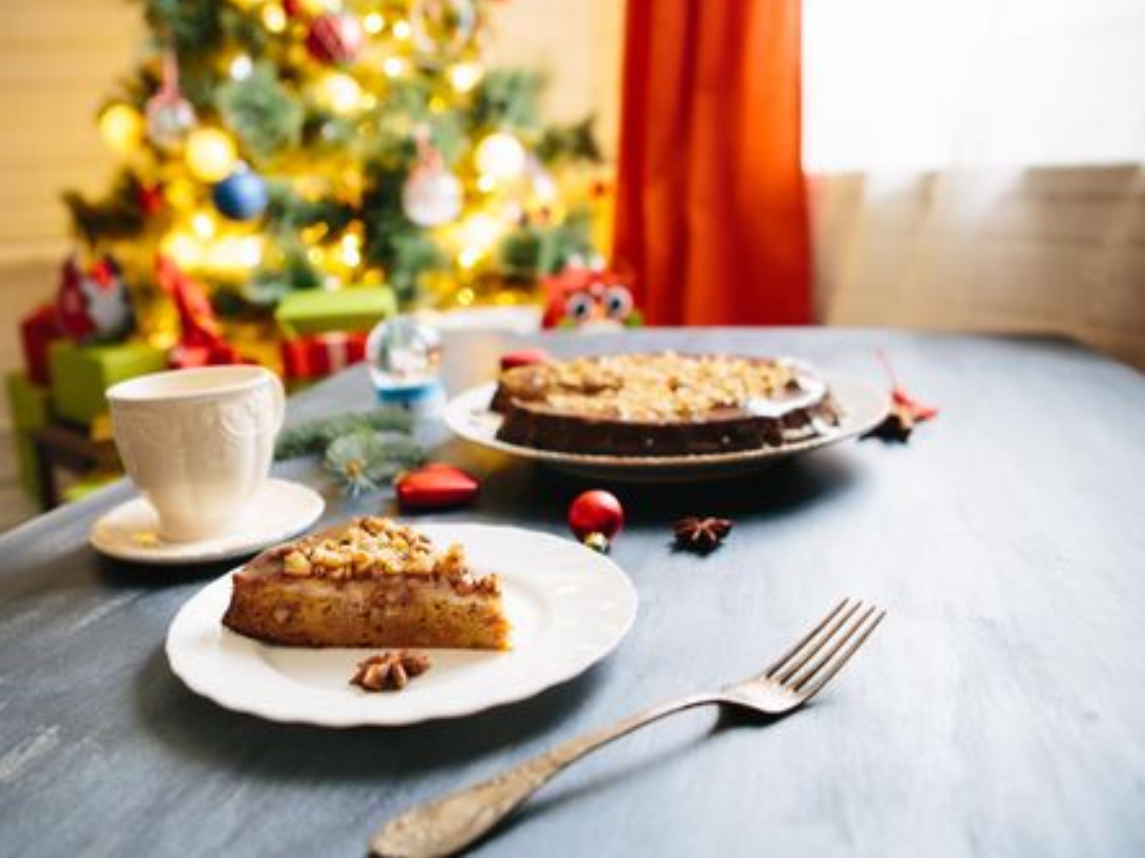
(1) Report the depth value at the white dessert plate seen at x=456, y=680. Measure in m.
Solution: 0.655 m
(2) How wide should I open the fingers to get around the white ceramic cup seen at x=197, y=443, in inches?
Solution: 3.7 in
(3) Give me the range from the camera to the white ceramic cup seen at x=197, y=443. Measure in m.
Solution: 0.809 m
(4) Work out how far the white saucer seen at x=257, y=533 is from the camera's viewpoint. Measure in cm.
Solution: 82.3 cm
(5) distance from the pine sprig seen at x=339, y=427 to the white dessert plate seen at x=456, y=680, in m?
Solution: 0.382 m
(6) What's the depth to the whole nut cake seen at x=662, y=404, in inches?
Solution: 36.5 in
